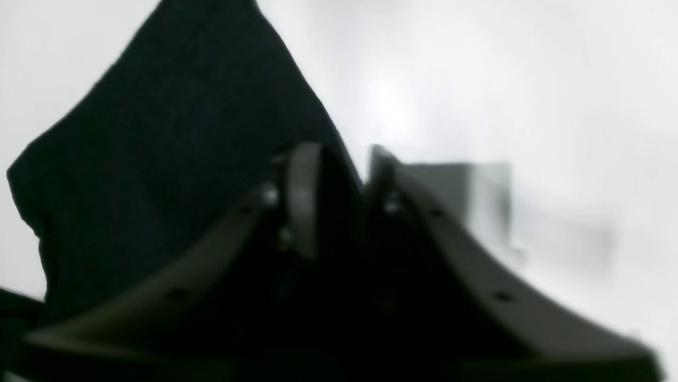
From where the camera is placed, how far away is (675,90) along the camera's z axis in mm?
119

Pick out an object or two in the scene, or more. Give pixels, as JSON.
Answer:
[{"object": "T-shirt", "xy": [159, 132]}]
